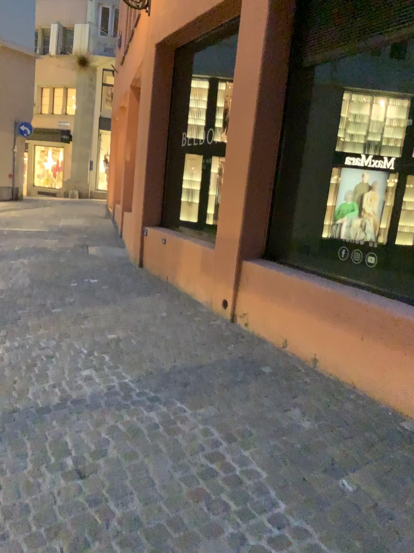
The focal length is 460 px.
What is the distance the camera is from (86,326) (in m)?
4.25

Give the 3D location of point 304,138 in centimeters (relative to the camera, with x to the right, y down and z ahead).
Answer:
(89, -120, 420)

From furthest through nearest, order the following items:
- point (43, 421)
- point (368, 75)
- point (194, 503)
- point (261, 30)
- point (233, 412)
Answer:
point (261, 30) → point (368, 75) → point (233, 412) → point (43, 421) → point (194, 503)

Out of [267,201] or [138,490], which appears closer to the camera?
[138,490]

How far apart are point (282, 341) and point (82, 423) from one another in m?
1.96

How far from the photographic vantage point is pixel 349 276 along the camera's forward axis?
143 inches

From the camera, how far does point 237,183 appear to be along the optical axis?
4500mm

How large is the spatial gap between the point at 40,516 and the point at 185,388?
135 cm

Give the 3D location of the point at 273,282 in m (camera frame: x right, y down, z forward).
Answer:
(0.60, 0.11, 4.09)

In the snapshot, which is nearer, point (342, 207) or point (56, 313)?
point (342, 207)

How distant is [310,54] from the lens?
4.06 meters

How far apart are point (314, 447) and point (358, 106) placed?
2577 mm

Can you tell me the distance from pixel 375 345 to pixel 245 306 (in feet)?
5.34

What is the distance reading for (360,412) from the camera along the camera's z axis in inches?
112

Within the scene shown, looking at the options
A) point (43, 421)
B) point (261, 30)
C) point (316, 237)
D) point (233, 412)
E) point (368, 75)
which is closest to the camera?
point (43, 421)

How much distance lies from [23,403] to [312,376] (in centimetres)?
197

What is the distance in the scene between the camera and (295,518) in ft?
6.25

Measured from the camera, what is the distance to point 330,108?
3.88 meters

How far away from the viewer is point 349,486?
2.14 meters

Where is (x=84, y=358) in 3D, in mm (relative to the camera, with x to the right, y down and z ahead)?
(-932, 672, 3510)

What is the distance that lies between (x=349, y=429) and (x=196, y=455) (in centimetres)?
93

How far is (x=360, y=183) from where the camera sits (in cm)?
358

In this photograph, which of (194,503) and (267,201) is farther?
(267,201)
